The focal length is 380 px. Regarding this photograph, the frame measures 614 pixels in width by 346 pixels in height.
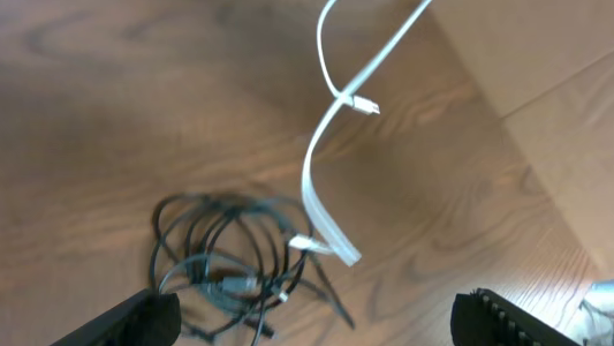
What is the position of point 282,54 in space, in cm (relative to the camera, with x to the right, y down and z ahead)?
(-3.7, -18.6, 59.3)

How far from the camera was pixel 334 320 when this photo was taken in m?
0.449

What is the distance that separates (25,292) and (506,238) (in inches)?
27.58

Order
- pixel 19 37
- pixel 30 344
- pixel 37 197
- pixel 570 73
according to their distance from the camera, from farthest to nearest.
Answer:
pixel 570 73 > pixel 19 37 > pixel 37 197 > pixel 30 344

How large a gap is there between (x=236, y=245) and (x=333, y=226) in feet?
0.453

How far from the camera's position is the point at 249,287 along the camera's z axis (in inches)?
16.14

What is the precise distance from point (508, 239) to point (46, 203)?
0.699 meters

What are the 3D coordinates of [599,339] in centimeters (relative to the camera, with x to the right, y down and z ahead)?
(176.2, 100.2, 215.9)

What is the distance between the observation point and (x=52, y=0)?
0.449 meters

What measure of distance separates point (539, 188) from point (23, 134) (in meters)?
0.899

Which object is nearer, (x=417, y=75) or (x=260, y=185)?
(x=260, y=185)

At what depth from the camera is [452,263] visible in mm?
581

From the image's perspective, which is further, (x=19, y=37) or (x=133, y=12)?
(x=133, y=12)

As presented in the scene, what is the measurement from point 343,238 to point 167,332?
1.364 feet

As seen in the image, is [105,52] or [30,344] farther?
[105,52]

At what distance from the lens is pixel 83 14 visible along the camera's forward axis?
46.0 cm

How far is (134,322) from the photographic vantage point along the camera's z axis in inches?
3.25

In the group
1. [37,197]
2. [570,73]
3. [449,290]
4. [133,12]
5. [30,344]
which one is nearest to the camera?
[30,344]

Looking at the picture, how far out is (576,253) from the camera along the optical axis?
763mm

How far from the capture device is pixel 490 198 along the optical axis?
0.696m

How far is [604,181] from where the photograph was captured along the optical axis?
0.724 metres

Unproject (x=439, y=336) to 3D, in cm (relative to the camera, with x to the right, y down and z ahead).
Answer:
(18.6, 22.8, 51.2)

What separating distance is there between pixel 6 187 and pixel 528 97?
2.909 ft
